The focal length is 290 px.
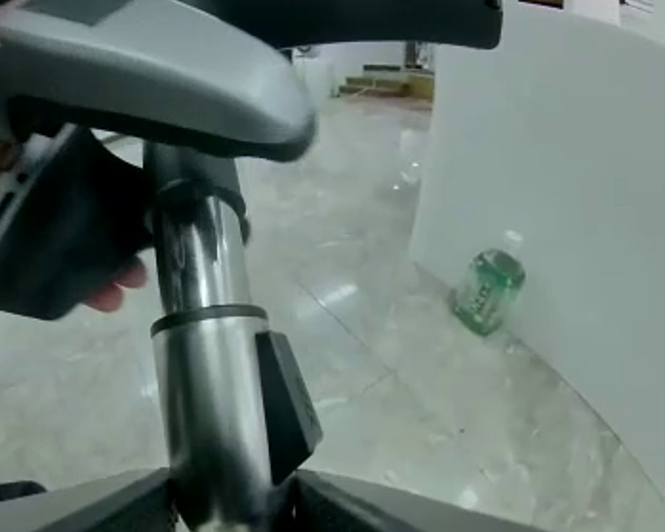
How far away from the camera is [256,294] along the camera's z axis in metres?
0.661

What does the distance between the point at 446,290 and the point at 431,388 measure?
0.286m

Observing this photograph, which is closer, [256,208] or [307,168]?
[256,208]

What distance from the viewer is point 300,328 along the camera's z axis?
1.926 feet

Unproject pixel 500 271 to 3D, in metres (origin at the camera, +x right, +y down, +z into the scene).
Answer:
(0.313, 0.001, 0.546)

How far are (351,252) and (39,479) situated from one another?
89.3cm

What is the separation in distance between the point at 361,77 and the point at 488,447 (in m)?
4.917

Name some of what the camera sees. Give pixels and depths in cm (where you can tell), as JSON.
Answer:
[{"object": "chrome wand", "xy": [208, 353], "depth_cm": 8.0}, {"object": "white wall", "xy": [648, 279]}, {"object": "green bottle", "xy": [490, 290], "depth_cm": 56.1}]

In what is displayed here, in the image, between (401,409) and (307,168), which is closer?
(401,409)

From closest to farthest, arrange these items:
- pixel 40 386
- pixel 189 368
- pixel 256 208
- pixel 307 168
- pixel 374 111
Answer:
pixel 189 368, pixel 40 386, pixel 256 208, pixel 307 168, pixel 374 111

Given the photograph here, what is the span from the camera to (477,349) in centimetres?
58.7

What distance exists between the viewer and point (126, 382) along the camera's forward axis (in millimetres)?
430

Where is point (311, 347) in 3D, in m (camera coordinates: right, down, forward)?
(-0.036, 0.158, 0.550)

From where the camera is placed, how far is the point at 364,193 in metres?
1.167

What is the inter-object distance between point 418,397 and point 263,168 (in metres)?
1.246

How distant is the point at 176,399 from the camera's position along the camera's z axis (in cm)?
7.6

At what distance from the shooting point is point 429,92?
3766mm

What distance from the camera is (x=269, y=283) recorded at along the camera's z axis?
0.699m
